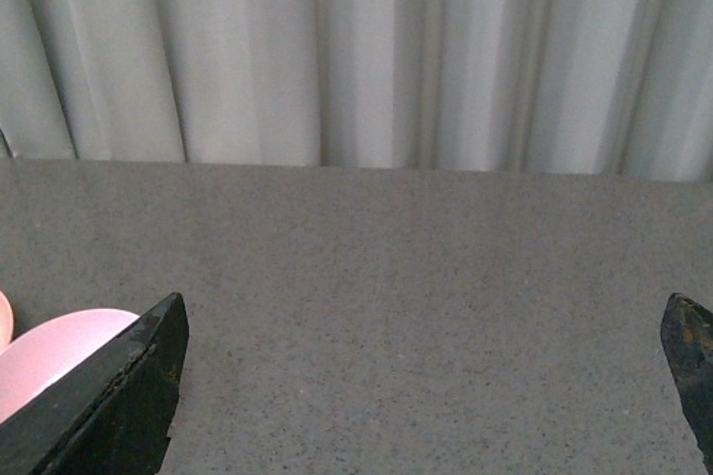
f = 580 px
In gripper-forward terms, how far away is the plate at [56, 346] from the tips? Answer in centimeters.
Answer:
Close to 23.7 cm.
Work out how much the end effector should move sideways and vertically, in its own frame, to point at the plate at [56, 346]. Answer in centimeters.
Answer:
It's 24.4 cm left and 26.0 cm down in the gripper's frame.
